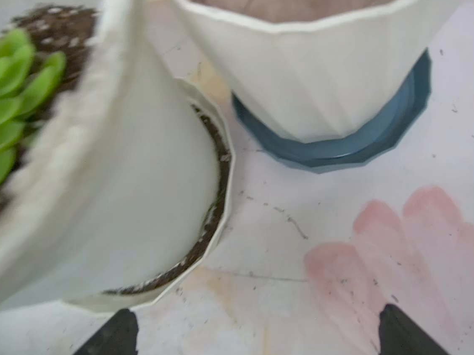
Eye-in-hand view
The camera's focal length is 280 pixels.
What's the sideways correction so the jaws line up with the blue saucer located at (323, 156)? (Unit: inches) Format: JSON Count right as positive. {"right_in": 1.8}
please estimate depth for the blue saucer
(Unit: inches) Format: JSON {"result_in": 7.5}
